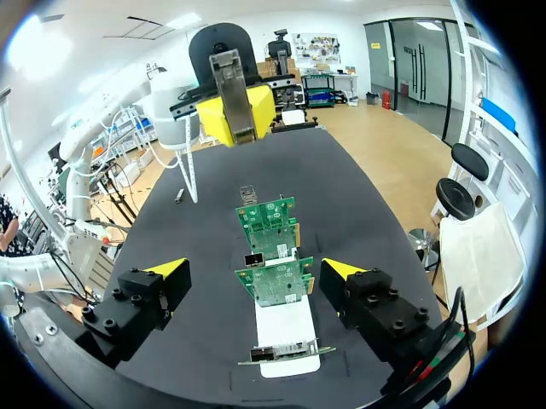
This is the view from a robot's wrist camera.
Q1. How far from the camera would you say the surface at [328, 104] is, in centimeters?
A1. 309.8 cm

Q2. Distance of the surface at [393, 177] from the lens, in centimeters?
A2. 139.1 cm

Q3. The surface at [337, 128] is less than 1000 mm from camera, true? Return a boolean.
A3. false

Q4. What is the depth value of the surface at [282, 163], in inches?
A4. 20.5 in

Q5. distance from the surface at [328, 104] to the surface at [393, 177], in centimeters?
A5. 241.5 cm

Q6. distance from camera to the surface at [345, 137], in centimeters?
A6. 209.5 cm

